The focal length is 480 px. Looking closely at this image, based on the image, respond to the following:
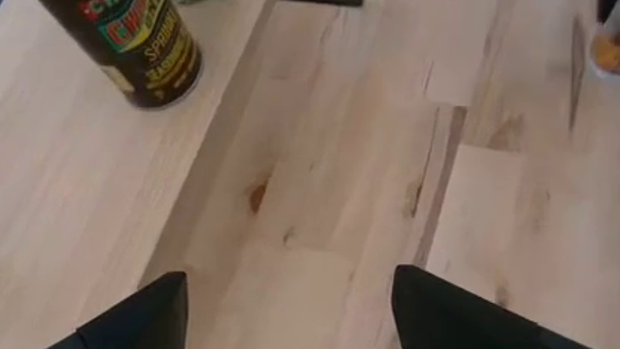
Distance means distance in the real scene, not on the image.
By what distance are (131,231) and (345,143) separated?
8.23 inches

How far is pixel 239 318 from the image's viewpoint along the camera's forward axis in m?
0.347

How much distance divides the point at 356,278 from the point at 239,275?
8.8 cm

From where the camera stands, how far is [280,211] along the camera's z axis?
378 millimetres

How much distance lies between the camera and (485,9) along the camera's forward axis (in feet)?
1.394

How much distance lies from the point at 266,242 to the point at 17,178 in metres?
0.181

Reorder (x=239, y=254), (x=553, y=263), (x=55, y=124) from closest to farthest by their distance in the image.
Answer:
(x=55, y=124) → (x=553, y=263) → (x=239, y=254)

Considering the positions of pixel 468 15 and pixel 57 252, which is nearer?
pixel 57 252

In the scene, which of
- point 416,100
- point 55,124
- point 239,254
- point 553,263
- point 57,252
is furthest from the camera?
point 416,100

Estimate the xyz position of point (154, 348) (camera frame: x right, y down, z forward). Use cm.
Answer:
(-2.6, 2.9, 7.7)

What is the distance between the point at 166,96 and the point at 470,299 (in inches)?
7.86

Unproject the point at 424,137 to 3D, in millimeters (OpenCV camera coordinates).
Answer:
(85, -27, 385)

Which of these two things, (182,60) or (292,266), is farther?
(292,266)

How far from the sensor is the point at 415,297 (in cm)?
9.5

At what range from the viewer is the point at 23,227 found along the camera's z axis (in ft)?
0.786

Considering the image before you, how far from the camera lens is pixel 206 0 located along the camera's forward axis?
0.922 ft

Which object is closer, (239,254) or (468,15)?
(239,254)

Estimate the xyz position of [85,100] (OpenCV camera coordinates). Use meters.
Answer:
(-0.130, -0.043, 0.268)

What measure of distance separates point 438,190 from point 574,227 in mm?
88

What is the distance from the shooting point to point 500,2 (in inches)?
16.75

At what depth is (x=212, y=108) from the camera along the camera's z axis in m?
0.249

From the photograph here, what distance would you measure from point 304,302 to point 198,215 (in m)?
0.114

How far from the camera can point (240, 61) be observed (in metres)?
0.261
